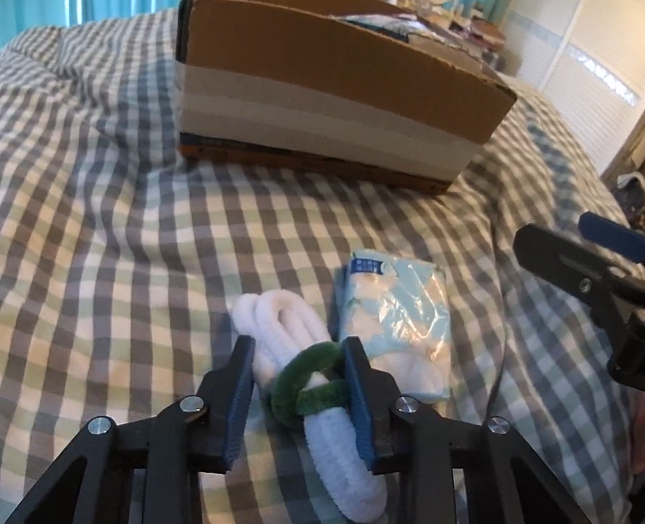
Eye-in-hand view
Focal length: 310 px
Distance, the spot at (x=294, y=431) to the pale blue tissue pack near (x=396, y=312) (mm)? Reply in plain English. The 3D distance between the spot at (x=294, y=431) and the pale blue tissue pack near (x=396, y=312) comes to 68 millimetres.
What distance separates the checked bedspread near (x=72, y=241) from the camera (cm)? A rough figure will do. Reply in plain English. Seen from the camera, the checked bedspread near (x=72, y=241) lies at a depth of 12 centimetres.
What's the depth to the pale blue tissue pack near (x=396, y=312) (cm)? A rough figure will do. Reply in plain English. The pale blue tissue pack near (x=396, y=312) is at a depth of 14 centimetres.
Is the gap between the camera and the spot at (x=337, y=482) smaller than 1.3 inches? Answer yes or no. no
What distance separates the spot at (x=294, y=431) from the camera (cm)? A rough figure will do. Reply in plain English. Measured from the camera, the spot at (x=294, y=431) is 10 centimetres away.
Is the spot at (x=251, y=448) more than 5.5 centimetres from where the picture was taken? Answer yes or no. yes
